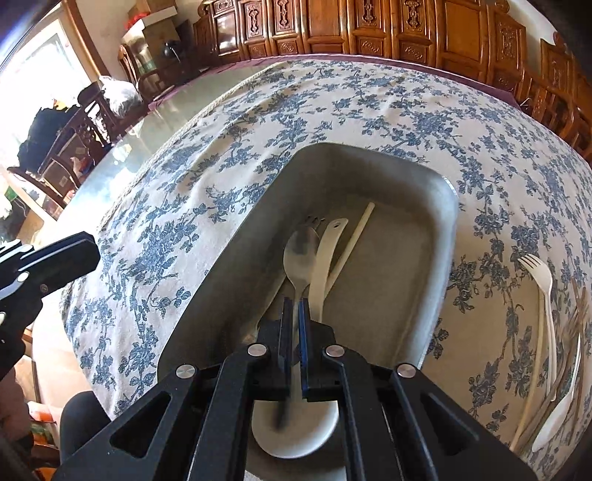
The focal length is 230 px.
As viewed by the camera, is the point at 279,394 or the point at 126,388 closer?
the point at 279,394

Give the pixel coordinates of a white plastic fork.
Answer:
[544,281]

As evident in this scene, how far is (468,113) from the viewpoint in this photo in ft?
0.82

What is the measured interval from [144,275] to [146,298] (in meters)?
0.03

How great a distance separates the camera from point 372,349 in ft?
0.44

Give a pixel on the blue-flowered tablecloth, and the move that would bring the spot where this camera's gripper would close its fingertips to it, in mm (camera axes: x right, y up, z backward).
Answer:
(259,122), offset (-55, 230, -175)

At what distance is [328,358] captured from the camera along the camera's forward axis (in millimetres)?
75

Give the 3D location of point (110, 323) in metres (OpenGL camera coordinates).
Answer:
(-0.206, -0.082, -0.183)

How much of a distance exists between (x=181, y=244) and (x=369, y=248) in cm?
17.9

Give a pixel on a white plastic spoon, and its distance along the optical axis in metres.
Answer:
[325,259], 0.154 metres

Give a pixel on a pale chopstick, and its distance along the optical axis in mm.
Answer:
[351,244], 169 mm

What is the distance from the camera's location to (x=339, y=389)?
0.07 metres

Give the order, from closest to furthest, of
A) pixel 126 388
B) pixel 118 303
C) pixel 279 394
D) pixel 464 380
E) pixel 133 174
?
pixel 279 394, pixel 464 380, pixel 126 388, pixel 118 303, pixel 133 174

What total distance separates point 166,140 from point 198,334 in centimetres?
40.9

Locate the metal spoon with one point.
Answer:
[300,255]

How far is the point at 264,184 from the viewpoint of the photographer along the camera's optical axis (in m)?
0.23

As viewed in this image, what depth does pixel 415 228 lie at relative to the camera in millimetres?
169

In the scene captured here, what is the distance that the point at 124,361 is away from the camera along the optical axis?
0.520 ft

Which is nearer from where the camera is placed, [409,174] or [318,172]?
[409,174]

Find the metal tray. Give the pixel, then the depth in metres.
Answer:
[440,207], 0.139 metres

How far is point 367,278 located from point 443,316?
2.56 inches

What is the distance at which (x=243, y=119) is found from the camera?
31.1 centimetres

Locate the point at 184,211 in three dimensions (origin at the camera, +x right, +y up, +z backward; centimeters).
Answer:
(-12.3, 4.3, -23.2)
